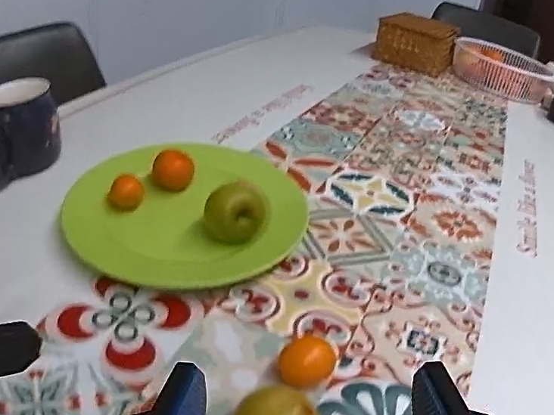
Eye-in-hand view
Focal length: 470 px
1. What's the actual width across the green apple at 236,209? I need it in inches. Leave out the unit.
1.9
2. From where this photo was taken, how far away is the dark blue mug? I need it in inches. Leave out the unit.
15.8
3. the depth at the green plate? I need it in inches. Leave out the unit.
14.7
